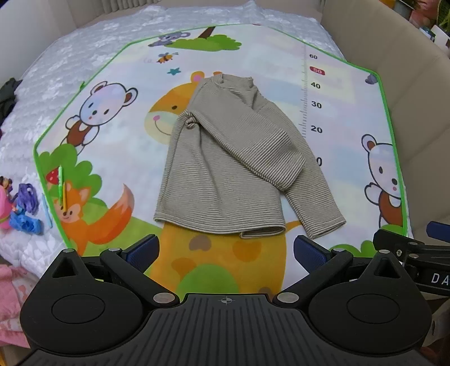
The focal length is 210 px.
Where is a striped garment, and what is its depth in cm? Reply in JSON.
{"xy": [236, 151], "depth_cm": 39.4}
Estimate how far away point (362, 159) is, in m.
0.45
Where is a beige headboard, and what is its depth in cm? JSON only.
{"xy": [371, 35], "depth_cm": 50.8}
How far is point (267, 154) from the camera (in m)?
0.38
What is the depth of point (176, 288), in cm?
32.6
